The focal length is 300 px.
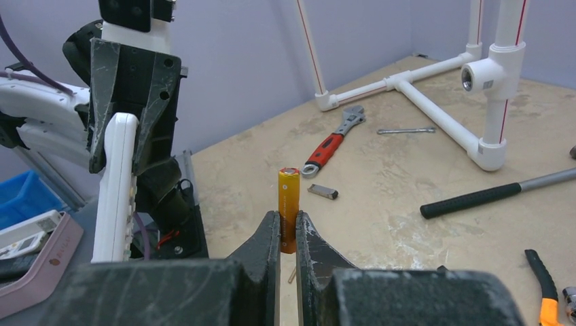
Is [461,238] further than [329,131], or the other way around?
[329,131]

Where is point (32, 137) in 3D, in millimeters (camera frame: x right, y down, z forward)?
(-426, -48, 476)

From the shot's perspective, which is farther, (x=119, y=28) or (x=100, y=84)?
(x=119, y=28)

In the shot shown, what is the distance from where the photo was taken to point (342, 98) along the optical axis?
727mm

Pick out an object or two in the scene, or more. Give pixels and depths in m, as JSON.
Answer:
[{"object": "remote", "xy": [115, 197], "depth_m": 0.209}]

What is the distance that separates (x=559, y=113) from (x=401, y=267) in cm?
39.8

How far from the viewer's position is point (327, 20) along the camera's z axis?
2.563 ft

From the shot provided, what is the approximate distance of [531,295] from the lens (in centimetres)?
29.0

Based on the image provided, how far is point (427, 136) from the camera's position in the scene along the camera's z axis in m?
0.54

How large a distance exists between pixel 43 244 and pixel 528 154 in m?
0.87

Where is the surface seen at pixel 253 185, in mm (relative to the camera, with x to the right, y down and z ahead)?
(-78, 37, 582)

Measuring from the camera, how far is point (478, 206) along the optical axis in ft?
1.28

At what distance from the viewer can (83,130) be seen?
1.330ft

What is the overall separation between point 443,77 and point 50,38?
85.9 cm

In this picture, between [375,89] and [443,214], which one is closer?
[443,214]

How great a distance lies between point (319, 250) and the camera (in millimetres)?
92

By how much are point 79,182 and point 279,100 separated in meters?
0.55

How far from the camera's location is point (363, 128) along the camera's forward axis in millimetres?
628
